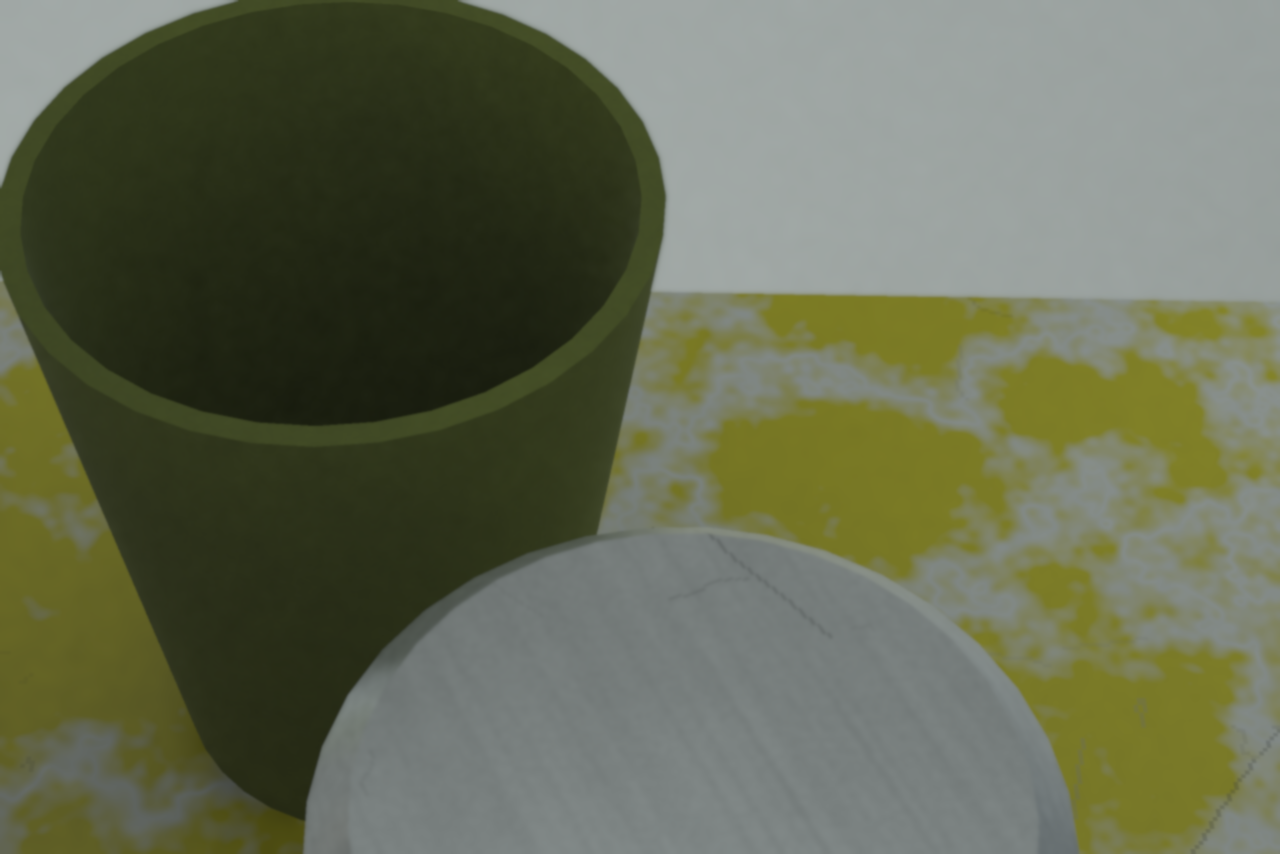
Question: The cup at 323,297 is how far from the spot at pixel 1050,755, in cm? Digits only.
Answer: 16.3

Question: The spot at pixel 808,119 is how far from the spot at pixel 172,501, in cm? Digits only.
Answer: 112.0

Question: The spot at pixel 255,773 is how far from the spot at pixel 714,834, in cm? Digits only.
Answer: 14.9

